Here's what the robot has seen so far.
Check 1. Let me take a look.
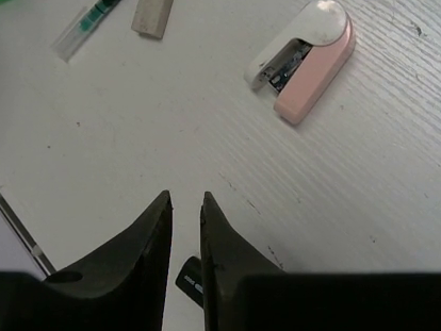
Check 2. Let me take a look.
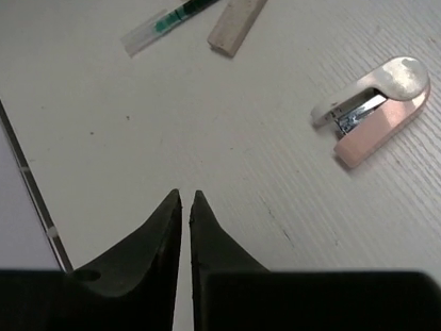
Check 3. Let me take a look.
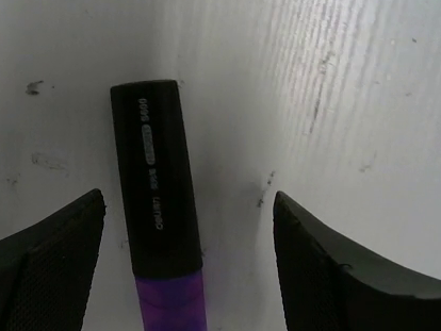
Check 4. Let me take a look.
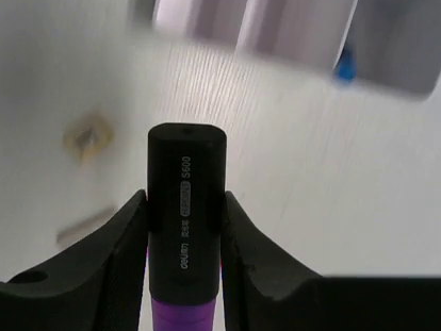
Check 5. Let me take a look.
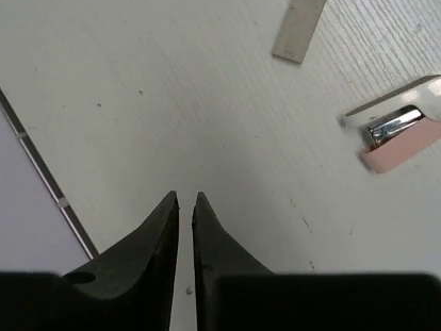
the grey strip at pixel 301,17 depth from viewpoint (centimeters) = 26.2
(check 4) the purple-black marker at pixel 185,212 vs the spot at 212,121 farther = spot at 212,121
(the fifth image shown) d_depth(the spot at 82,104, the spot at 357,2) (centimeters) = 5.1
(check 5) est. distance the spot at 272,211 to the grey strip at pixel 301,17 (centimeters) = 13.2
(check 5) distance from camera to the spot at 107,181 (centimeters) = 32.2
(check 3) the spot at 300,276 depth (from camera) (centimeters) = 10.7
